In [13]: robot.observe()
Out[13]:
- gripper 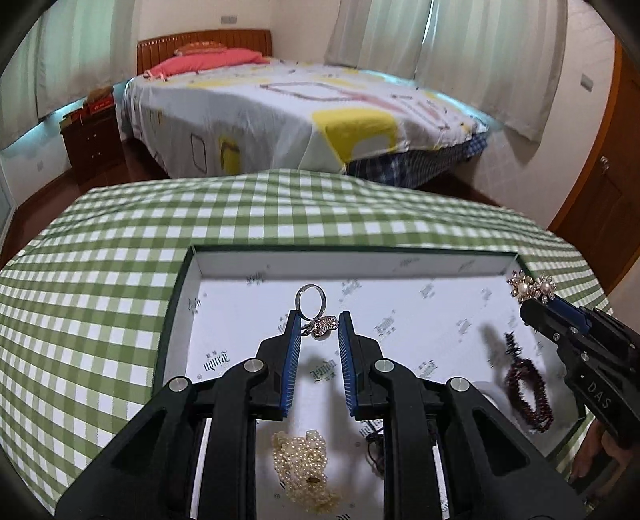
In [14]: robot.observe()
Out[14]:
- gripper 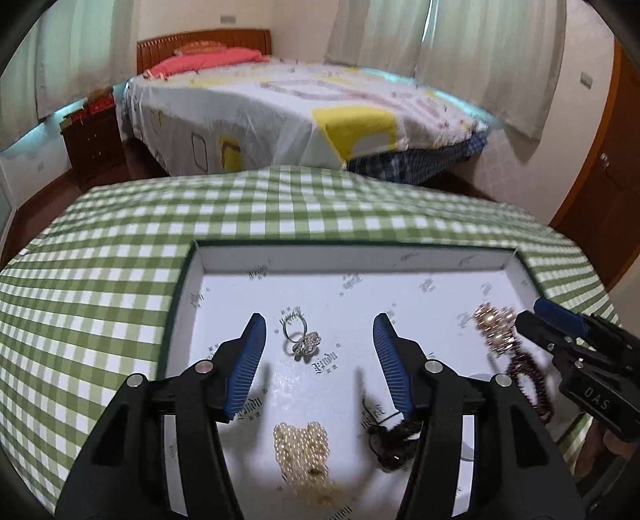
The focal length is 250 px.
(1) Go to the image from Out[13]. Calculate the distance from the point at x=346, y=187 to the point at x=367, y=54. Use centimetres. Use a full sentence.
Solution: Going straight from the point at x=346, y=187 to the point at x=367, y=54 covers 170.2 centimeters.
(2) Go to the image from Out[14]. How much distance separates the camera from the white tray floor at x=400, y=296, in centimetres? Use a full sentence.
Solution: As far as I can tell, the white tray floor at x=400, y=296 is 20.0 centimeters from the camera.
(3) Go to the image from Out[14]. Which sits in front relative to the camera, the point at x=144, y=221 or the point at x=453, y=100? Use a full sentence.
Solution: Out of the point at x=144, y=221 and the point at x=453, y=100, closest to the camera is the point at x=144, y=221.
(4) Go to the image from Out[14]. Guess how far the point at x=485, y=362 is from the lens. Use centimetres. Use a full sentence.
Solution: The point at x=485, y=362 appears at a camera distance of 16.2 centimeters.
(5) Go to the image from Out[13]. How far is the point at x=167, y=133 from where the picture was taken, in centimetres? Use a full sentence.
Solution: The z-distance from the camera to the point at x=167, y=133 is 70.2 centimeters.
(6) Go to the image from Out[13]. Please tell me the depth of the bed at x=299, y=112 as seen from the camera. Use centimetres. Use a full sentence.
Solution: Relative to the camera, the bed at x=299, y=112 sits at a depth of 33.2 centimeters.
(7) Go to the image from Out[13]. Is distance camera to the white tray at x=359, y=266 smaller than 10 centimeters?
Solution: no
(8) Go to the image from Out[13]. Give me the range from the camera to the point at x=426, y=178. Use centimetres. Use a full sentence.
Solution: The camera's distance to the point at x=426, y=178 comes out to 80.5 centimeters.
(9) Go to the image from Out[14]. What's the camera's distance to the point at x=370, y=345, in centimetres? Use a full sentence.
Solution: Relative to the camera, the point at x=370, y=345 sits at a depth of 16.9 centimeters.
